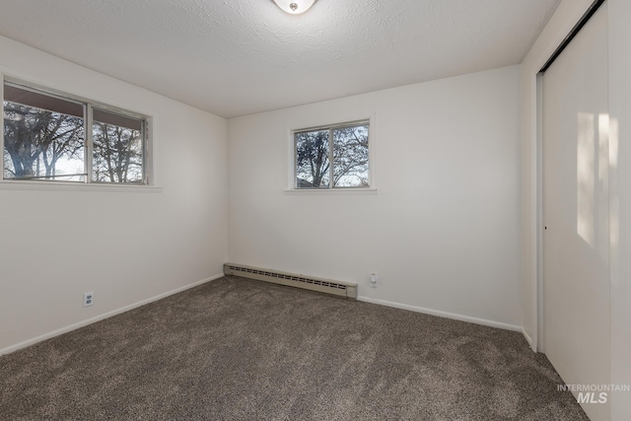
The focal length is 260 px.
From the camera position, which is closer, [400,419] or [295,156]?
[400,419]

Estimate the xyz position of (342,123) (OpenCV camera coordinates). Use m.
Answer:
(0.33, -1.06, 3.22)

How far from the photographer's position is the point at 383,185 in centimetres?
293

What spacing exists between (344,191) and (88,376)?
106 inches

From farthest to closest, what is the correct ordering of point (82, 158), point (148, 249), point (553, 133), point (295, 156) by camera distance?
point (295, 156), point (148, 249), point (82, 158), point (553, 133)

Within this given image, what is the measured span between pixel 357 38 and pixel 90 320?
135 inches

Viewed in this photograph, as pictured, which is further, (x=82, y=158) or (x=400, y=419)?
(x=82, y=158)

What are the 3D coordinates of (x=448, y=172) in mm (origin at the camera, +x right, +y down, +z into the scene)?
(1323, -384, 2623)

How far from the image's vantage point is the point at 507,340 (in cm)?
220

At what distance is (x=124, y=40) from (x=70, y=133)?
1.08m

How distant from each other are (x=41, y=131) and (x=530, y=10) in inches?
151

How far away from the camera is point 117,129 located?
111 inches

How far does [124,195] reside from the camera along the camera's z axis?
278 cm

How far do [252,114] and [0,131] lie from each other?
2481mm

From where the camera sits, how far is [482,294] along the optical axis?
2518 millimetres

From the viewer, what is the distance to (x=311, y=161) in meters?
3.53

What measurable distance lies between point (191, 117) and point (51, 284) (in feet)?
7.61

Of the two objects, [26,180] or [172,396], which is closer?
[172,396]

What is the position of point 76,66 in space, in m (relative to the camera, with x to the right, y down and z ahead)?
(-2.16, -1.30, 2.38)

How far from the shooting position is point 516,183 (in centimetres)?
237

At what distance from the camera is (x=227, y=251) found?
4121mm

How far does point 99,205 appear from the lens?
2.57 meters

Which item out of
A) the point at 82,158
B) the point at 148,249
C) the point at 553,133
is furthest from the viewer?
the point at 148,249
